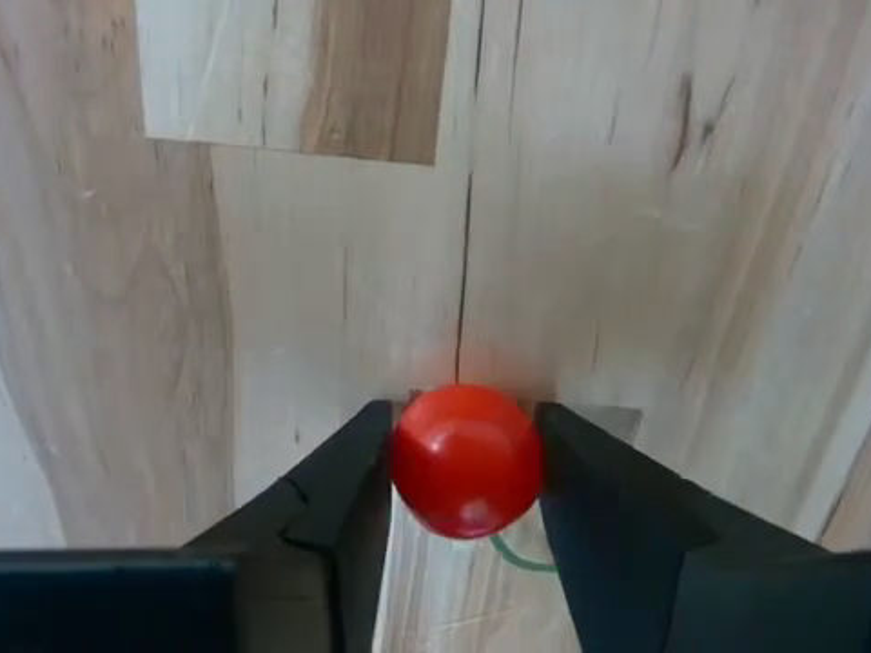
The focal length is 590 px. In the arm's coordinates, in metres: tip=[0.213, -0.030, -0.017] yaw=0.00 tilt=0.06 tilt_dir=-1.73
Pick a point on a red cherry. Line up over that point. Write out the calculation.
Red cherry: at (465, 450)
Going straight down, the gripper lands at: (474, 433)
Gap right in the picture ~ -0.003 m
Gap up in the picture ~ 0.009 m (measured parallel to the ground, though from here the point appears below the landing spot)
Picture right, in the arm's axes = (cos(yaw), sin(yaw)) = (cos(0.00), sin(0.00)) = (1.000, 0.000)
Picture up, in the arm's axes = (-sin(yaw), cos(yaw)) = (0.000, 1.000)
Move = gap right * picture right + gap up * picture up = -0.003 * (1.000, 0.000) + 0.009 * (0.000, 1.000) = (-0.003, 0.009) m
Goal = tip + move = (0.213, -0.030) + (-0.003, 0.009) = (0.210, -0.021) m
Length of the move = sqrt((-0.003)**2 + 0.009**2) = 0.009 m
Lined up already (within 0.02 m)? 0.009 < 0.02, so yes
